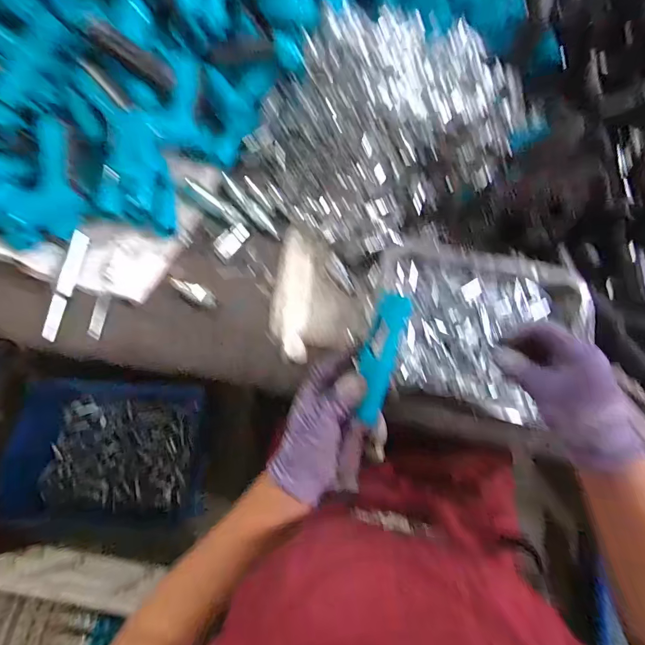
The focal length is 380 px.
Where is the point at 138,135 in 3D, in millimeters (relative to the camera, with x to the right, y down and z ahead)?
(-225, -230, 457)

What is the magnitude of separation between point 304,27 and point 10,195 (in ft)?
1.466

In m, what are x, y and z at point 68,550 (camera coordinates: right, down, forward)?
(-0.528, 0.473, 0.801)

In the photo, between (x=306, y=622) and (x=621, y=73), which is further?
(x=621, y=73)

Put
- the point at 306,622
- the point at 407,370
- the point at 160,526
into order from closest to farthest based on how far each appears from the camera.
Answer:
the point at 306,622 < the point at 407,370 < the point at 160,526

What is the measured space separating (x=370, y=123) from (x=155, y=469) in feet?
2.882

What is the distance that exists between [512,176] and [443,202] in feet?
0.294

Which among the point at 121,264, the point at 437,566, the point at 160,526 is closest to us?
the point at 437,566

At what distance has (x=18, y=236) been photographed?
44.9cm

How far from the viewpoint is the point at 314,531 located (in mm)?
330

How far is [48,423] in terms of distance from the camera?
91.7 cm

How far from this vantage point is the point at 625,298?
0.470 metres

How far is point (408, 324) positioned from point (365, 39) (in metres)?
0.414

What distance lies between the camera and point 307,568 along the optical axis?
27.7 centimetres

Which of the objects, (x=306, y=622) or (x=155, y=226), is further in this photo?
(x=155, y=226)

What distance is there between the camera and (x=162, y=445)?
3.055ft

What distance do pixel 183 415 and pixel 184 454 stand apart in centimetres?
9.1

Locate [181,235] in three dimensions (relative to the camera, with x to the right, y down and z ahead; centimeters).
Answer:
(-19.0, -11.7, 50.4)

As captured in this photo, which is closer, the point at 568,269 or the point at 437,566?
the point at 437,566

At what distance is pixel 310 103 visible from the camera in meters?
0.535

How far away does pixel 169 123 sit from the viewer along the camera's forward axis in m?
0.485

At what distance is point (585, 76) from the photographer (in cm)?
46.8

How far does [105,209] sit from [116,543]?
0.741 metres
